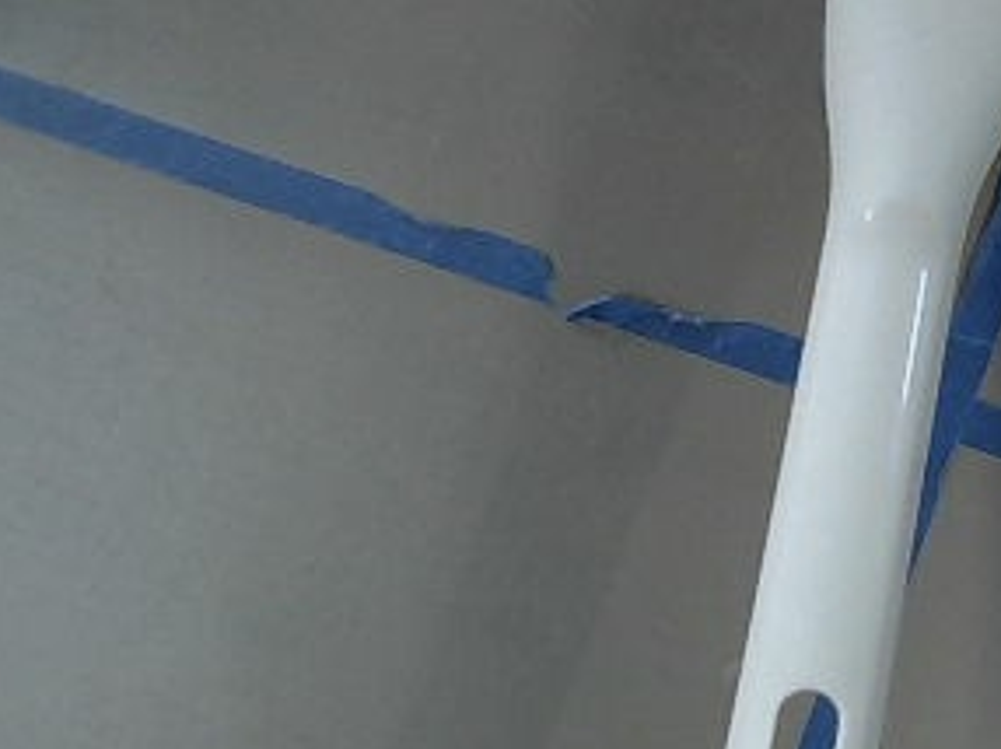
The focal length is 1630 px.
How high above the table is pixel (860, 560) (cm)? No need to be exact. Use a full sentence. Measured up from the table, pixel (860, 560) is at 8 cm.
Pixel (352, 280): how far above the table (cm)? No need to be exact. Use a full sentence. Relative to the table, the height of pixel (352, 280) is 0 cm.
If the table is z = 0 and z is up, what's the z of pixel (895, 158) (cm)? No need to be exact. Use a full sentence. Measured up from the table, pixel (895, 158) is at 6 cm.
